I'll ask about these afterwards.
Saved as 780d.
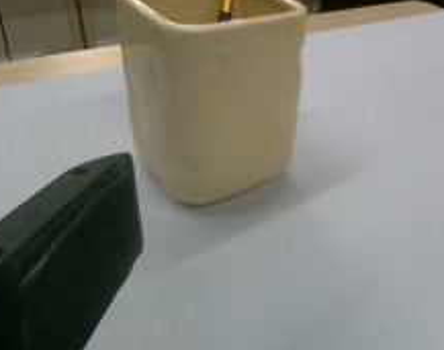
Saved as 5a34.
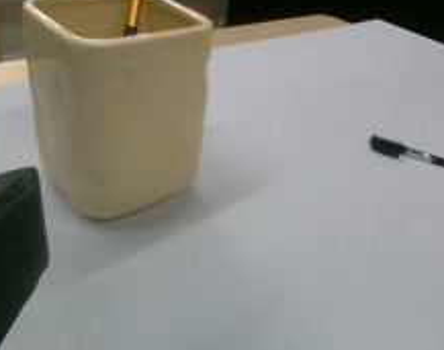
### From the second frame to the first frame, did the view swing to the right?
No

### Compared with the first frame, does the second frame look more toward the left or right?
Right

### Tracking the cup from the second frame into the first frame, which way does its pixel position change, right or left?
Right

